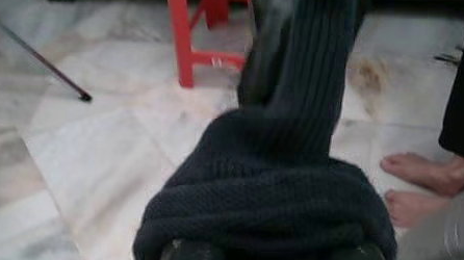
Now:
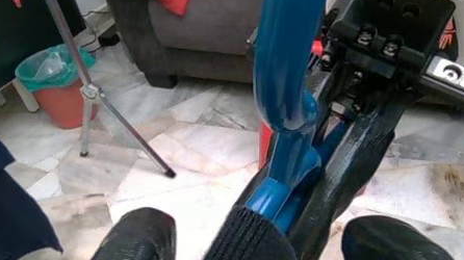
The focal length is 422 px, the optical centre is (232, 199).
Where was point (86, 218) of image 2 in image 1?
[2, 156]
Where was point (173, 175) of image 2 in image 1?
[89, 99]
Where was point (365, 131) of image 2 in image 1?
moved
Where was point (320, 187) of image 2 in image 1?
moved
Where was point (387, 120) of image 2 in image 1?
moved
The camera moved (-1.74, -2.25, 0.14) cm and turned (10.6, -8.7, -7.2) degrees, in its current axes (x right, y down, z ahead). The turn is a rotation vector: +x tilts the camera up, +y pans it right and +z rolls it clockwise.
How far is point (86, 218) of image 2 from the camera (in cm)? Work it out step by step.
Same point in image 1: (2, 156)
Lens distortion: small
Without the rotation = (2, 156) rotated by (-10.6, 8.7, 7.2) degrees = (82, 212)
Shift in y = 212 - 218 = -6 px, too small to triangulate
Depth by eye ≈ 134.2 cm
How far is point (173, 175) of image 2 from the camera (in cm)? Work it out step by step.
Same point in image 1: (89, 99)
Lens distortion: small
Without the rotation = (89, 99) rotated by (-10.6, 8.7, 7.2) degrees = (168, 169)
Shift in y = 169 - 175 = -6 px, too small to triangulate
Depth by eye ≈ 141.7 cm
